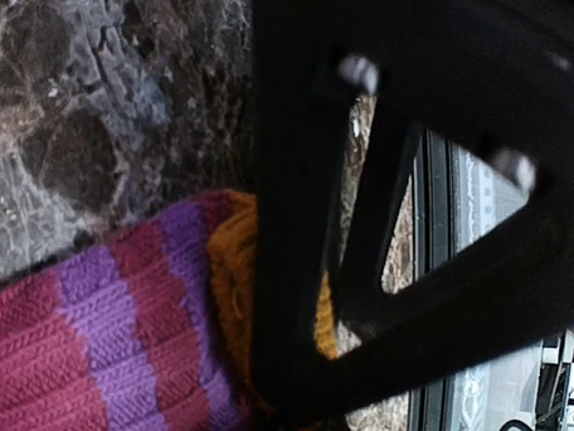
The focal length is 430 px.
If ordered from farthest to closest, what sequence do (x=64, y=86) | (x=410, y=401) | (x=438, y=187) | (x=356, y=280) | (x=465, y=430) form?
(x=465, y=430) > (x=438, y=187) > (x=410, y=401) > (x=356, y=280) > (x=64, y=86)

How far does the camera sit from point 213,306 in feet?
0.261

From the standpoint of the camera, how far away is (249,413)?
0.085m

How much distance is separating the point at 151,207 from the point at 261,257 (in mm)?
23

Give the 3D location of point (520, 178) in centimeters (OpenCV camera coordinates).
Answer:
(2.5, -0.4, 4.2)

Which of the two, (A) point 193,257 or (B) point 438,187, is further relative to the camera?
(B) point 438,187

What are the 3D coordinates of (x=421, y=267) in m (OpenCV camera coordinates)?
(0.054, 0.021, 0.168)

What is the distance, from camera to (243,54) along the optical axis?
9.3 centimetres

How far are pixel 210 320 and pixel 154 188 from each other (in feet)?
0.087

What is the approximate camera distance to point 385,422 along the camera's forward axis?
146 millimetres

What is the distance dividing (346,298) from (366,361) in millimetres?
52

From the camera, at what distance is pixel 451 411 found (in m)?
0.206

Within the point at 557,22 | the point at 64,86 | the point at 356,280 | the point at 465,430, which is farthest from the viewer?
the point at 465,430

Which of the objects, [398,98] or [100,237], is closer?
[398,98]

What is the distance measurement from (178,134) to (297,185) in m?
0.031

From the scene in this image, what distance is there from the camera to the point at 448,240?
0.645 feet

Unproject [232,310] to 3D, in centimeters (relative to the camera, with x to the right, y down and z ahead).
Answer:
(-1.0, 1.8, 8.1)

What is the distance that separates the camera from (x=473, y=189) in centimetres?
21.5

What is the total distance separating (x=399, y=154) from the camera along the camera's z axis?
0.107 metres

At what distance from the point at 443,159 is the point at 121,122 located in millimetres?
158

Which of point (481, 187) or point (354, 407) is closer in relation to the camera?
point (354, 407)

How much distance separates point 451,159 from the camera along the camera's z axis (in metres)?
0.201

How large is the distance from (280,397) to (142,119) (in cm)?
5.7
